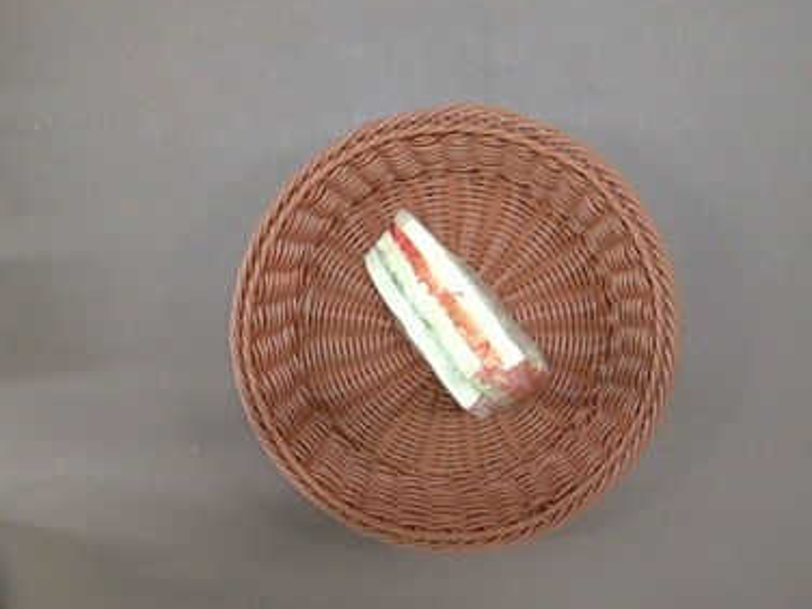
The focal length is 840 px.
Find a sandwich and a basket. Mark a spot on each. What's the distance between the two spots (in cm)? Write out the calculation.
Sandwich: at (452, 316), depth ≈ 49.7 cm
Basket: at (301, 374), depth ≈ 59.6 cm
Gap across the image ≈ 10.7 cm
Depth gap = 59.6 − 49.7 = 9.9 cm
Total distance = √(gap across the image² + depth gap²) = √(10.7² + 9.9²) = 14.6 cm
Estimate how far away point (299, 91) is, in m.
0.57
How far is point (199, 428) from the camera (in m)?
0.62
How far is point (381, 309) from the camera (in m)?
0.59
